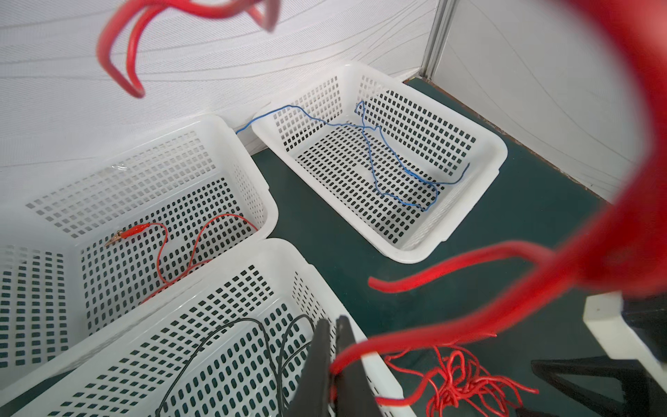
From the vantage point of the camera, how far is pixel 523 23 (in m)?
0.450

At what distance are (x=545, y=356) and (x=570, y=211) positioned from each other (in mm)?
244

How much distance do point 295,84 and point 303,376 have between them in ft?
1.596

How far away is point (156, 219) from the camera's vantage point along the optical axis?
1.377ft

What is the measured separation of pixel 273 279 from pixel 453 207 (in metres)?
0.253

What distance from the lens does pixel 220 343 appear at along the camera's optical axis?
314 millimetres

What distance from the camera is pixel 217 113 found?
42.2 cm

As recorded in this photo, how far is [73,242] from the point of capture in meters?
0.391

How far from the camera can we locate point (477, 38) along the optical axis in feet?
1.737

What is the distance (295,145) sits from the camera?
0.485 m

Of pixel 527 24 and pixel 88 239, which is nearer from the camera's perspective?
pixel 88 239

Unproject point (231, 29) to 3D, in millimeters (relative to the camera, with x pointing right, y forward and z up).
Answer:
(-145, 348, 240)

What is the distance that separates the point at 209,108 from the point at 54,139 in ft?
0.673

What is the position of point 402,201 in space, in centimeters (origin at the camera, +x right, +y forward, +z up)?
(13.3, 42.5, 0.0)

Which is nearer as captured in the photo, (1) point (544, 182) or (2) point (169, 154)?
(2) point (169, 154)

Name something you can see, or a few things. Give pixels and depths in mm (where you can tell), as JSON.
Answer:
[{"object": "blue cable", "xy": [379, 151]}, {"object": "red clip lead", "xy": [136, 230], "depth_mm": 401}]

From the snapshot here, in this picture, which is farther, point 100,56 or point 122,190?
point 122,190

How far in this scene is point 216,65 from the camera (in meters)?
0.369
